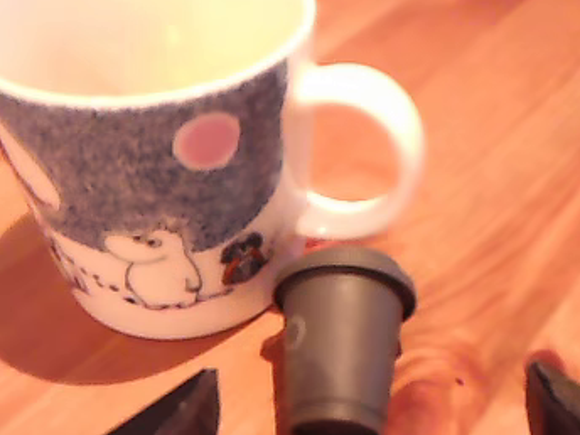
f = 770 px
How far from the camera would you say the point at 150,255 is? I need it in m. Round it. The point at 150,255 sits about 0.18 m away.
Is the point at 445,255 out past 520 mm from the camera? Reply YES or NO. NO
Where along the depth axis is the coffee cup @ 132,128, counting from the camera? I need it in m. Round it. Estimated at 0.15 m.
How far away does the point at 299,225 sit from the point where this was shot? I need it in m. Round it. 0.20 m, roughly.
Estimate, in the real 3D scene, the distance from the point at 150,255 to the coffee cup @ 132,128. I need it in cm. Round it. The distance is about 4 cm.
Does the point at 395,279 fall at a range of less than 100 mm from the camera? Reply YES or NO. NO
